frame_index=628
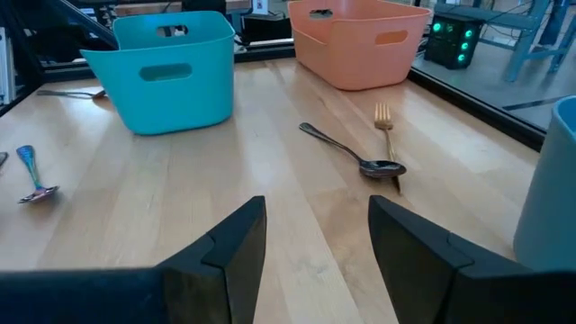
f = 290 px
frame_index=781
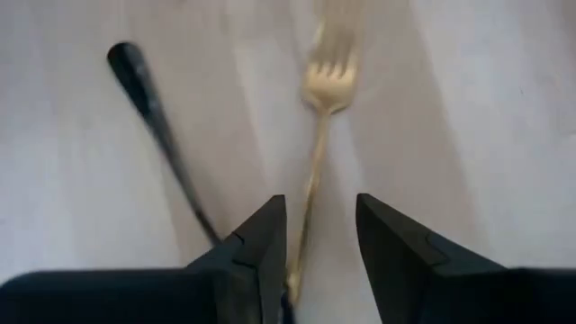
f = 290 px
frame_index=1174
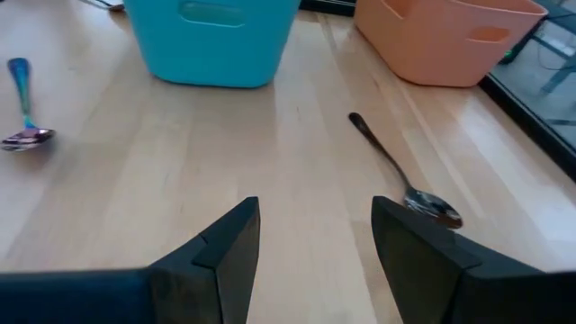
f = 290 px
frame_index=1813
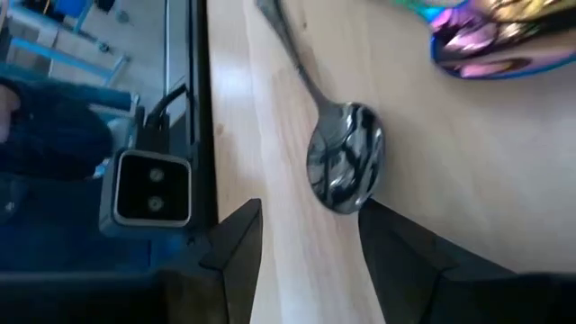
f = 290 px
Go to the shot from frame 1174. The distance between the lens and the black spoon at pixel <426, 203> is 25.4 centimetres.
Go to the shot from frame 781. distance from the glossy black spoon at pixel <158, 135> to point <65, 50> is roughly 6.5 centimetres
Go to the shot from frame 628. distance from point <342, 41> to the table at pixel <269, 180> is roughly 27.1 centimetres
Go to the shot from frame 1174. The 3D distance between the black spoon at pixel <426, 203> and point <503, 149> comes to 18.2 centimetres.
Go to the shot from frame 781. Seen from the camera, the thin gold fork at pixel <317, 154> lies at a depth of 13.3 centimetres.
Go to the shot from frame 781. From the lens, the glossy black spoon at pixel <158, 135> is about 13.6 centimetres away.
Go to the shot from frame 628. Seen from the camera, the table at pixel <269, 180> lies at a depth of 31.5 centimetres.
